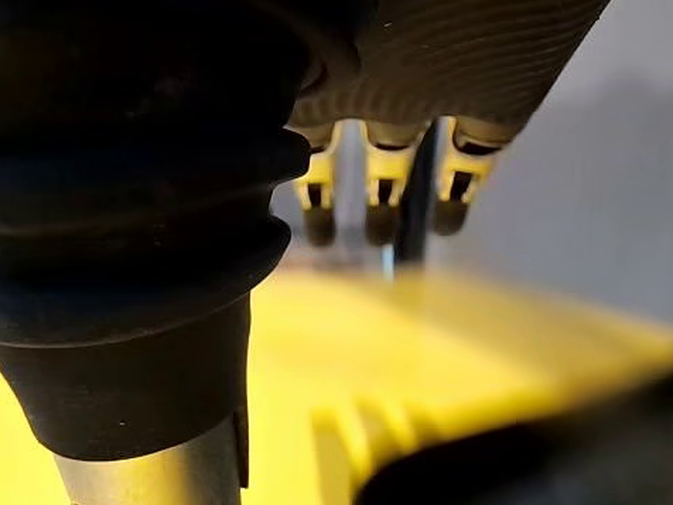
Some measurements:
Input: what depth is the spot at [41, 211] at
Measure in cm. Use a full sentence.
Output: The estimated depth of the spot at [41, 211] from the camera is 4.3 centimeters.
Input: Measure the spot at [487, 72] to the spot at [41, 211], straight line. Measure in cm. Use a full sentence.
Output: The 3D distance between the spot at [487, 72] and the spot at [41, 211] comes to 7.6 centimeters.
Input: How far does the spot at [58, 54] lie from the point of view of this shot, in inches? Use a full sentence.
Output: The spot at [58, 54] is at a depth of 1.6 inches.
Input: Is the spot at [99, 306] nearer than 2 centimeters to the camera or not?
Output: no
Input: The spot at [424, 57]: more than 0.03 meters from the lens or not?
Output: yes
